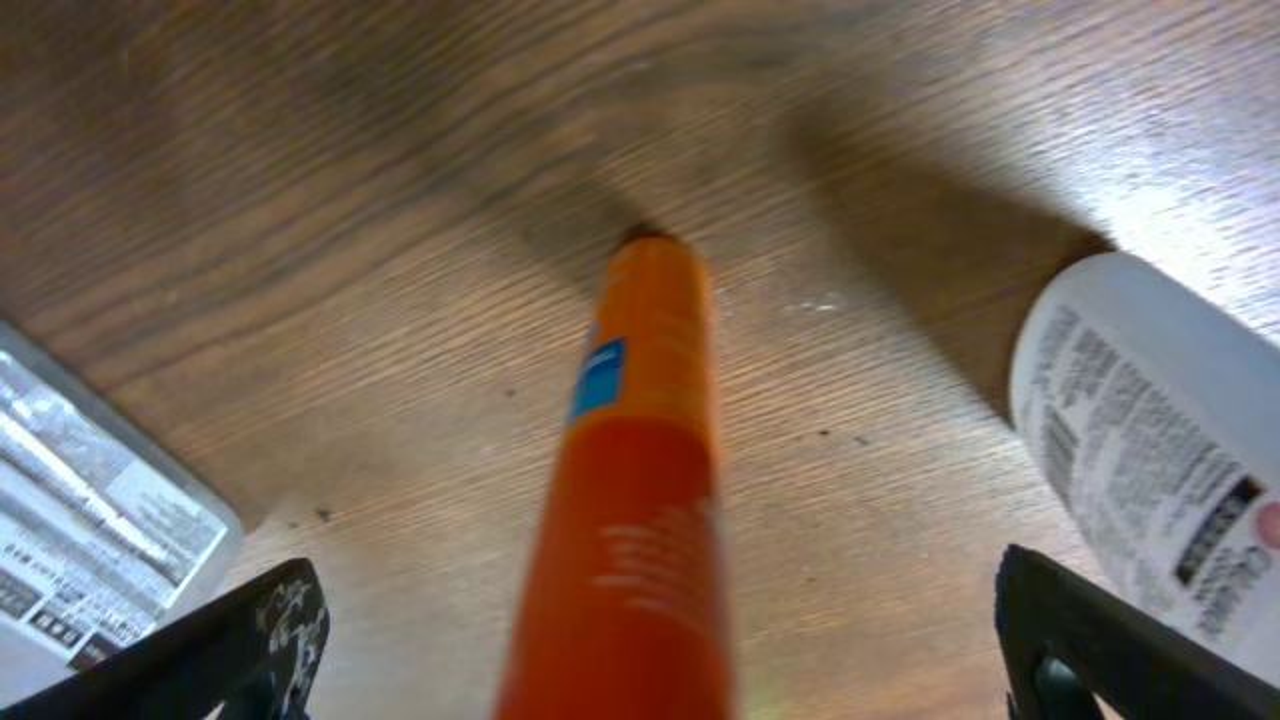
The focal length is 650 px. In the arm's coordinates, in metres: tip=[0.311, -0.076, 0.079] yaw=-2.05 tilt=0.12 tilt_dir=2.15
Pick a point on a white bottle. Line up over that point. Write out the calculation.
White bottle: at (1145, 387)
Where the gripper would land: (655, 318)
Error right in the picture ≈ 0.094 m
Error up in the picture ≈ 0.013 m, ignoring height (the point only appears below the landing spot because of the viewpoint)
Picture right, in the arm's axes = (cos(yaw), sin(yaw)) = (cos(-2.05), sin(-2.05)) = (-0.461, -0.887)
Picture up, in the arm's axes = (-sin(yaw), cos(yaw)) = (0.887, -0.461)
Move = error right × picture right + error up × picture up = 0.094 × (-0.461, -0.887) + 0.013 × (0.887, -0.461) = (-0.032, -0.089) m
New position = tip + move = (0.311, -0.076) + (-0.032, -0.089) = (0.279, -0.165) m
Distance to move = √((-0.032)² + (-0.089)²) = 0.095 m
Already lined up (within 0.02 m)? 0.095 ≥ 0.02, so no
